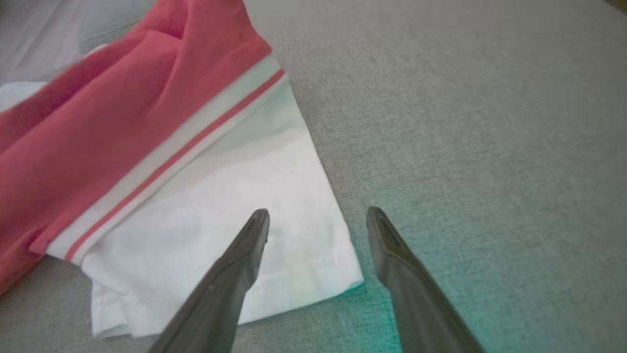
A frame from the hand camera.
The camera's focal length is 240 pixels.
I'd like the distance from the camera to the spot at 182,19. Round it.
Around 11 cm

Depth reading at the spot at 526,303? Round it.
Around 9 cm

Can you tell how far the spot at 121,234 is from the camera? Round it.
Around 12 cm

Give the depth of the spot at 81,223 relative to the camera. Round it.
Around 11 cm

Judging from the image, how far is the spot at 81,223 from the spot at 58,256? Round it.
Around 2 cm

